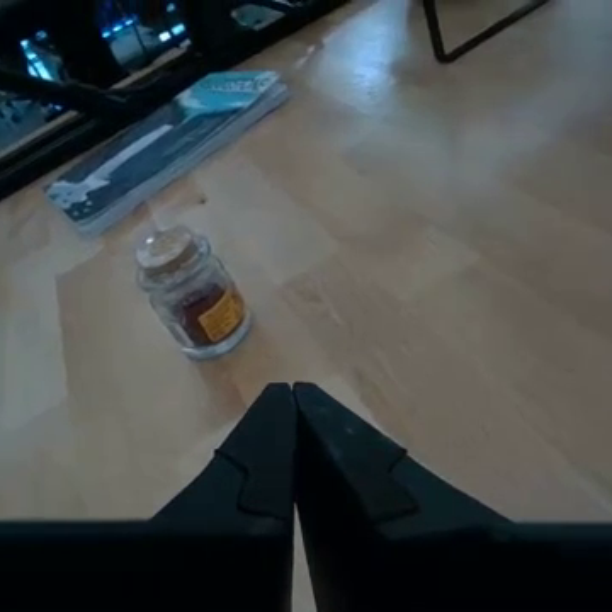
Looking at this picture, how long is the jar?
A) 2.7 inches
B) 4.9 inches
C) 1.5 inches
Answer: A
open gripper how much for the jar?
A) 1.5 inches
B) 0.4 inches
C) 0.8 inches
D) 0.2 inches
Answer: A
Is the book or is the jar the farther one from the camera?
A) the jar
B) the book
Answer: B
